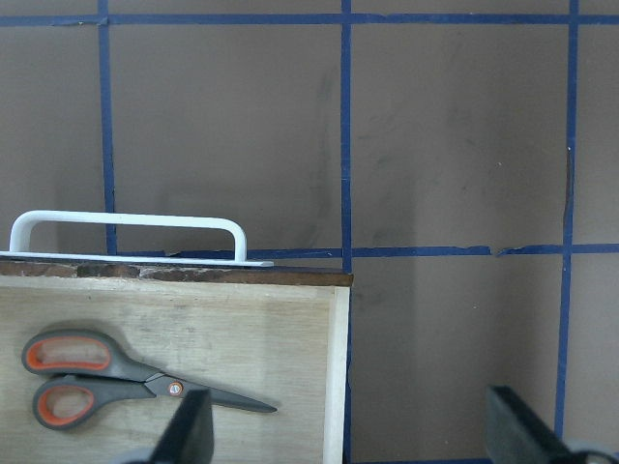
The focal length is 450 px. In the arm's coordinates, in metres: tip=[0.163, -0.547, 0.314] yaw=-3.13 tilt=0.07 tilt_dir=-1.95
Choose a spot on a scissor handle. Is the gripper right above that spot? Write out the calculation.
Scissor handle: at (56, 352)
Where the gripper would land: (321, 297)
Gap right in the picture ≈ -0.206 m
Gap up in the picture ≈ -0.037 m
Picture right, in the arm's axes = (cos(yaw), sin(yaw)) = (cos(-3.13), sin(-3.13)) = (-1.000, -0.012)
Picture up, in the arm's axes = (-sin(yaw), cos(yaw)) = (0.012, -1.000)
Move = gap right × picture right + gap up × picture up = -0.206 × (-1.000, -0.012) + (-0.037) × (0.012, -1.000) = (0.206, 0.039) m
New position = tip + move = (0.163, -0.547) + (0.206, 0.039) = (0.369, -0.508) m
Length of the move = √(0.206² + 0.039²) = 0.210 m
Lined up (within 0.02 m)? 0.210 ≥ 0.02, so no
